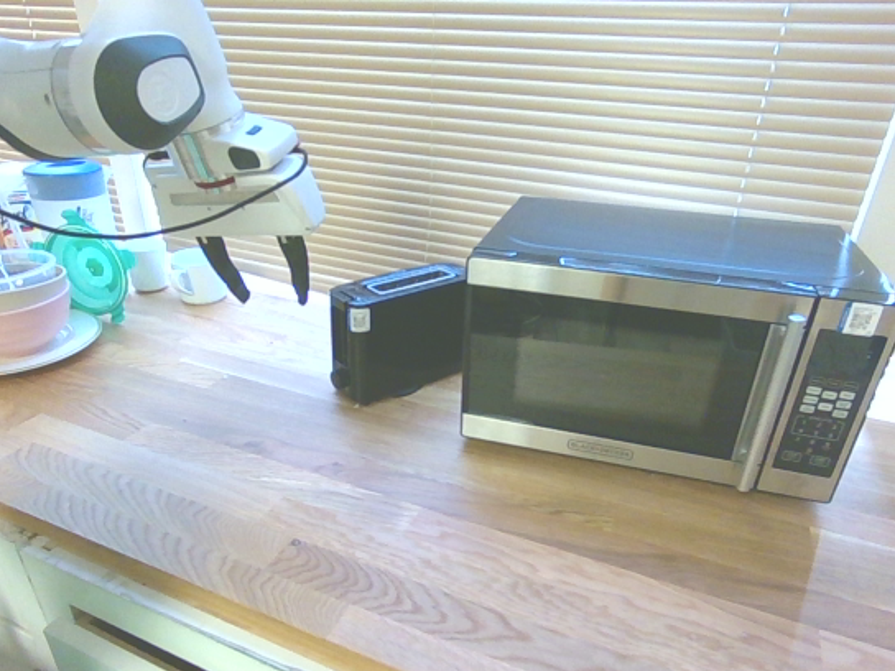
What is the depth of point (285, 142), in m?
0.64
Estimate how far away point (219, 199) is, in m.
0.69
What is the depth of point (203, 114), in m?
0.61
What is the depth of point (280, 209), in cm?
67.8
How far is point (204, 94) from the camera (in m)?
0.58
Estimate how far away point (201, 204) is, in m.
0.71
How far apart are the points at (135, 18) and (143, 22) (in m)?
0.006
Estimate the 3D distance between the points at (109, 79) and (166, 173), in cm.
18.9
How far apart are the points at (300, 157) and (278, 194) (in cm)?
4.4
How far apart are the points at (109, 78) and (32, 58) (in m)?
0.09
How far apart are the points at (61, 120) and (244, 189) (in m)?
0.18
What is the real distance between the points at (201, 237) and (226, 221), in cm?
5.6
